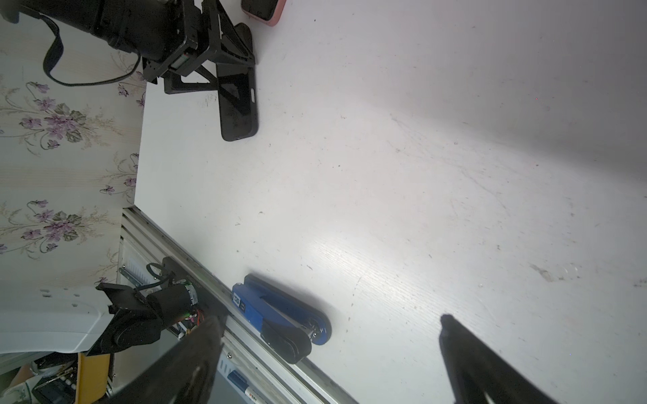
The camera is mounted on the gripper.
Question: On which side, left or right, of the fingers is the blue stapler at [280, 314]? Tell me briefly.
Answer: Left, no doubt.

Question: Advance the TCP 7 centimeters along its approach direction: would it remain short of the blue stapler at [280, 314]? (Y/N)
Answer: Y

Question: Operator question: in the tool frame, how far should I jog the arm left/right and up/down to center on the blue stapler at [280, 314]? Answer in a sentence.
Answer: Move the gripper 6.1 centimeters left and 16.9 centimeters down.

